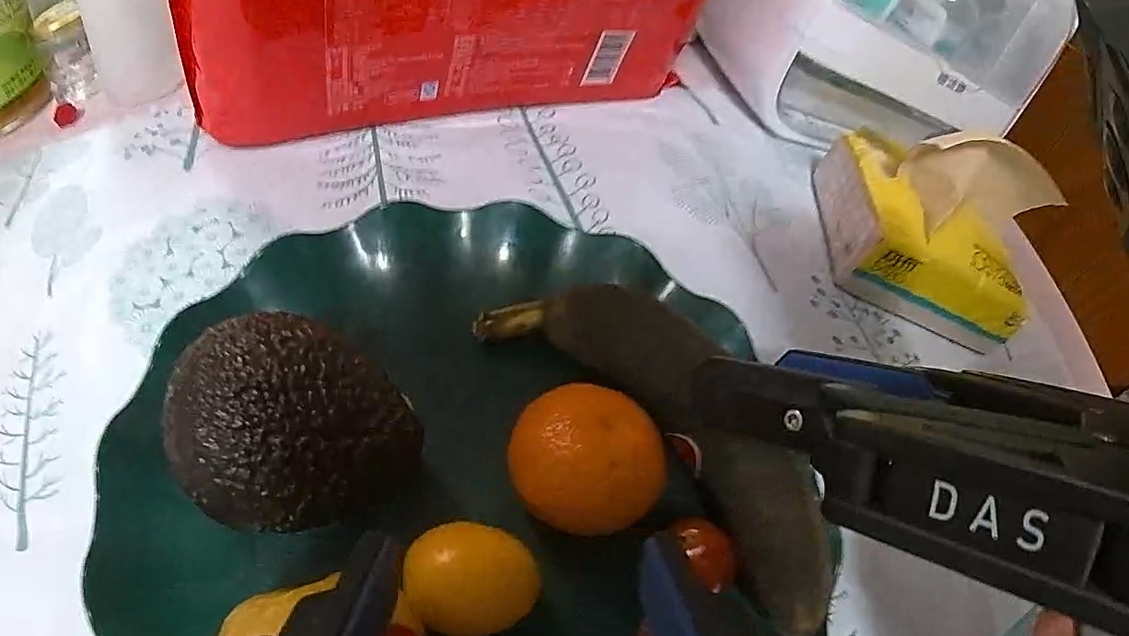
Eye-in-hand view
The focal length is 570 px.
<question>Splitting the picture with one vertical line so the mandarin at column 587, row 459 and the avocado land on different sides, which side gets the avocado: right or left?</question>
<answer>left</answer>
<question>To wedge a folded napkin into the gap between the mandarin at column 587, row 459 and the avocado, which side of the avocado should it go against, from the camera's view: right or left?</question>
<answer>right</answer>
